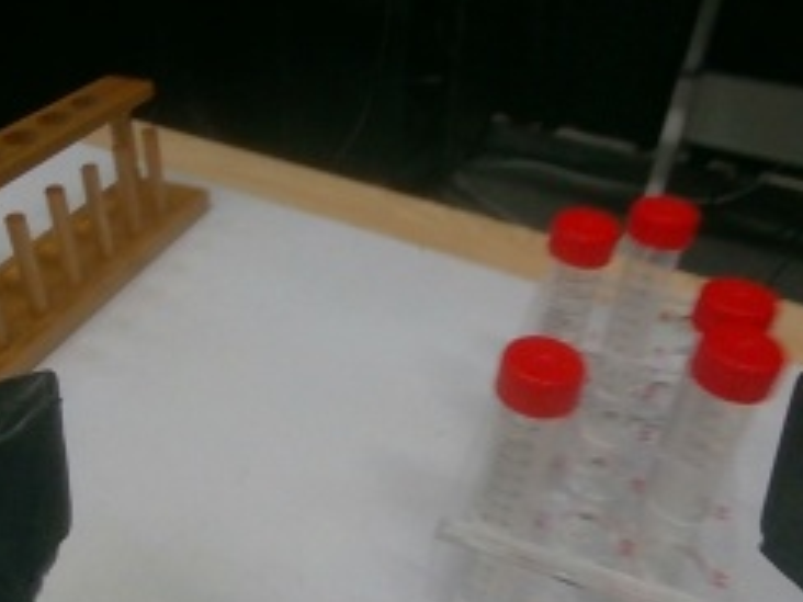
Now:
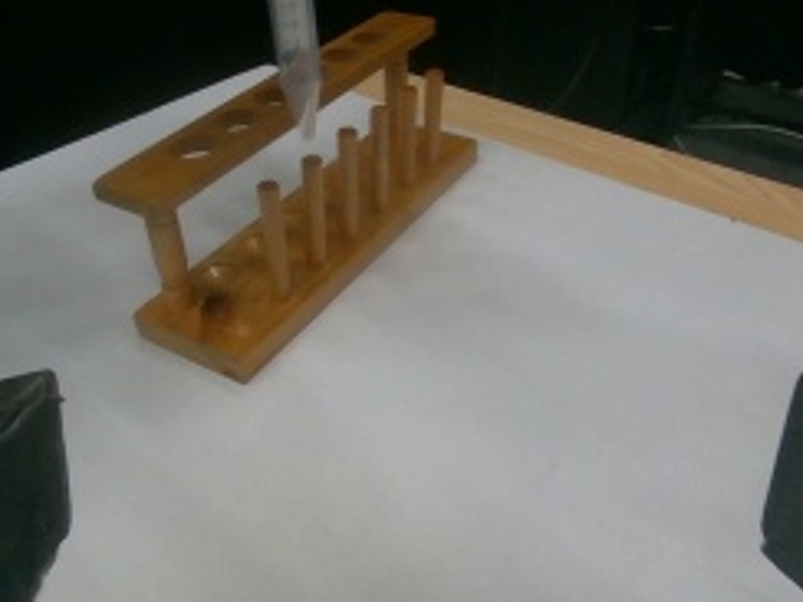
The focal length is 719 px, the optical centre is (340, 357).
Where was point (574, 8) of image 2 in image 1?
[349, 63]
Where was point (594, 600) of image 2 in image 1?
[266, 582]
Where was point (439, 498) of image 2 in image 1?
[140, 514]
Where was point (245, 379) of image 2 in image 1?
out of view
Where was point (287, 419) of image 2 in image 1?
hidden
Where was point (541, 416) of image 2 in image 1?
[240, 431]
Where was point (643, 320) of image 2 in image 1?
[337, 340]
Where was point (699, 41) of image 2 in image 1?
[462, 91]
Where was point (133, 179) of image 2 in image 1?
out of view
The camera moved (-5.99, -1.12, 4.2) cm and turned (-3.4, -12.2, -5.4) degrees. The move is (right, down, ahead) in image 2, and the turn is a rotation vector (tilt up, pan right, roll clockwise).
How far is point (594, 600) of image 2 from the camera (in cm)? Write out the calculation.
Same point in image 1: (266, 582)
Lens distortion: small
Without the rotation = (266, 582) rotated by (3.4, 12.2, 5.4) degrees = (401, 535)
Parallax in x = 401 - 594 = -193 px
Pixels from centre = 401 - 340 = 61 px
Depth = (focal length × move right - pixels from centre × move ahead) / parallax = (719 × (-5.99) - 61 × 4.2) / (-193) = (-4306.81 - 256.2) / (-193) = -4563.01 / (-193) = 23.6 cm
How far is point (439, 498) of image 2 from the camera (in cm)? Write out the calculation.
Same point in image 1: (140, 514)
Lens distortion: small
Without the rotation = (140, 514) rotated by (3.4, 12.2, 5.4) degrees = (288, 453)
Parallax in x = 288 - 439 = -151 px
Pixels from centre = 288 - 340 = -52 px
Depth = (focal length × move right - pixels from centre × move ahead) / parallax = (719 × (-5.99) - (-52) × 4.2) / (-151) = (-4306.81 - (-218.4)) / (-151) = -4088.41 / (-151) = 27.1 cm
